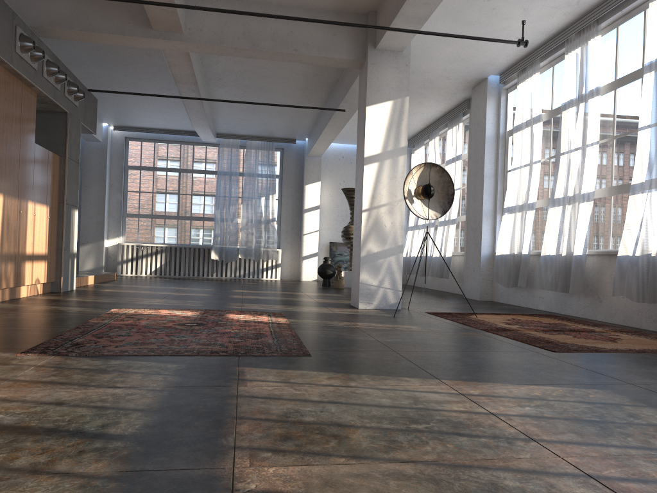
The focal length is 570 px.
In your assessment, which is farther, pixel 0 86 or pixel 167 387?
pixel 0 86

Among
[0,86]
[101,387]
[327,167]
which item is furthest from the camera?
[327,167]

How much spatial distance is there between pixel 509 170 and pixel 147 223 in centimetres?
1008

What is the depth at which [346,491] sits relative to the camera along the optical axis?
160cm

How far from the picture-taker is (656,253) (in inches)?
229

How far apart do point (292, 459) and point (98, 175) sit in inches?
588

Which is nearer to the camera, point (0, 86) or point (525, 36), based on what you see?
point (0, 86)

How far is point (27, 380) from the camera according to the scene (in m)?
2.80

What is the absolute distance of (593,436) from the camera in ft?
7.26

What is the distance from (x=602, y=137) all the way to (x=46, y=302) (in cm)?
726

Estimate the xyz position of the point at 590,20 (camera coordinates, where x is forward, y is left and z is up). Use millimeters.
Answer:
(7308, -3057, 3061)

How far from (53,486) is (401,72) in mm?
7005

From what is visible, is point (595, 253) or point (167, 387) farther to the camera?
point (595, 253)

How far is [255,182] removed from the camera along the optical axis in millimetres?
15879

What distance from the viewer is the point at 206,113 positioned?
462 inches

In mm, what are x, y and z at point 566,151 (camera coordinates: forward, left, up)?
(7877, -2968, 1484)

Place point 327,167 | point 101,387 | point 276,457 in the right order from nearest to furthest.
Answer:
point 276,457
point 101,387
point 327,167

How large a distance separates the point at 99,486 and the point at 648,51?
22.5 ft

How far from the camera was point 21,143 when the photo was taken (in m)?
7.09

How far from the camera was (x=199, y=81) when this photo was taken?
9714 mm

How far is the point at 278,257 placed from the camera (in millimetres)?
15275

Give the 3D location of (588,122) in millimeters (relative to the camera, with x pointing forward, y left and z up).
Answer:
(7358, -3046, 1760)

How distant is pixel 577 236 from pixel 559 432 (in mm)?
5531
